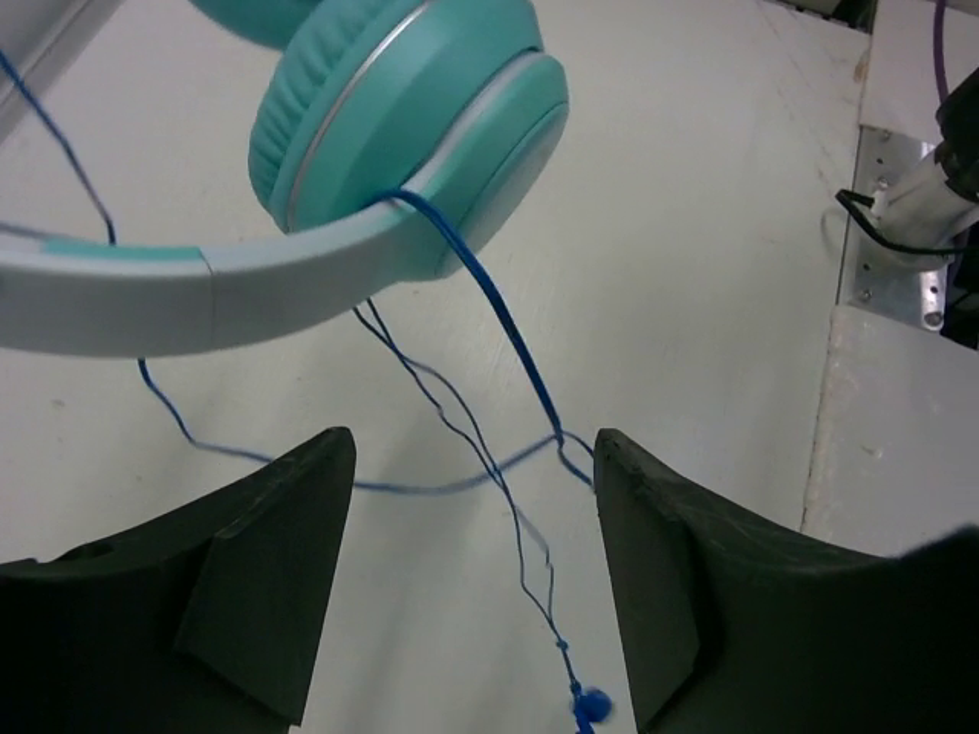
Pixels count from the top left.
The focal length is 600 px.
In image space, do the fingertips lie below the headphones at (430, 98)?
yes
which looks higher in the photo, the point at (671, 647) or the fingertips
the fingertips
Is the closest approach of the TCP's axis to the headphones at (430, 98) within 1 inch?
no
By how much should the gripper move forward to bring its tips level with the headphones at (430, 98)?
1.6 inches
